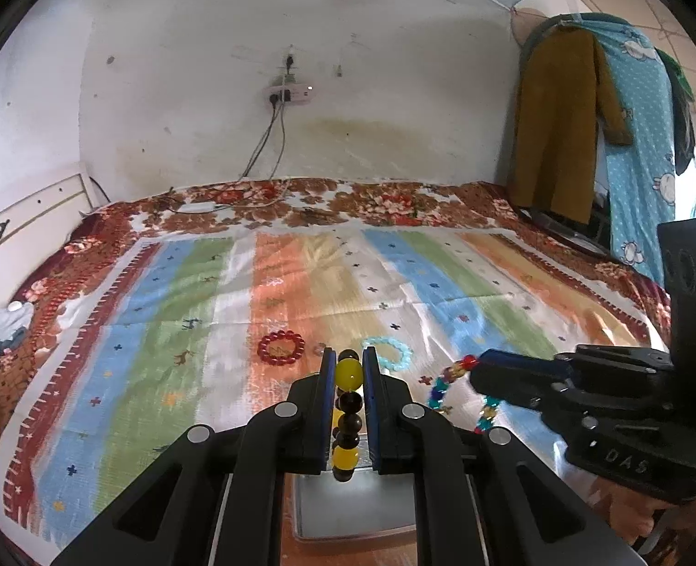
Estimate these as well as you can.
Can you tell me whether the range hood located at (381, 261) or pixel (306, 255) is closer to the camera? There isn't a range hood in this view.
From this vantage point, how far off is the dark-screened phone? I can't spot any dark-screened phone.
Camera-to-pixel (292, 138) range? 1.034 m
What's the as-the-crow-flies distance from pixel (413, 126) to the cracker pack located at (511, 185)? I can't answer that: there isn't a cracker pack in the photo.
